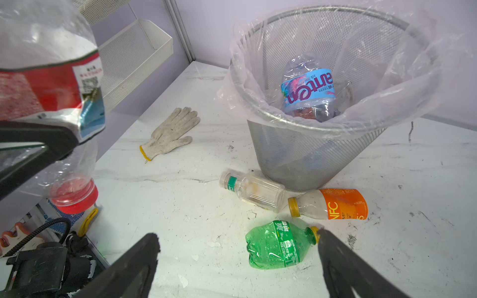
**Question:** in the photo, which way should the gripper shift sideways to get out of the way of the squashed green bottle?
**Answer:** left

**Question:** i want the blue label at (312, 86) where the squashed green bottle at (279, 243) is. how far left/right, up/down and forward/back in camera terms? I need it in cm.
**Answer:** left: 4.6, down: 27.8 and forward: 4.3

